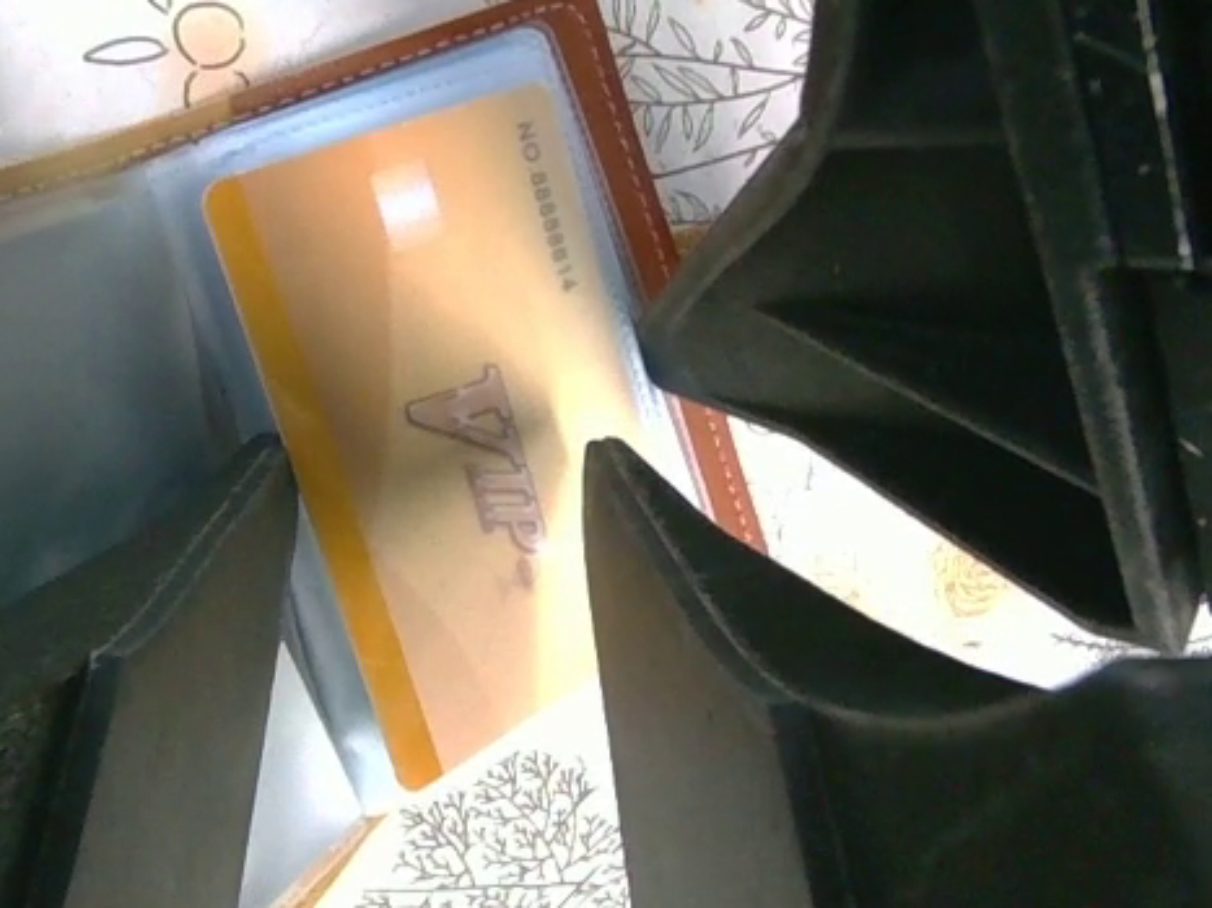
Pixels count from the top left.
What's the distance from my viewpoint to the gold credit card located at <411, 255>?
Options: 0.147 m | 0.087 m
0.147 m
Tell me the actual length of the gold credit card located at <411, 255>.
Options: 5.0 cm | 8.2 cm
8.2 cm
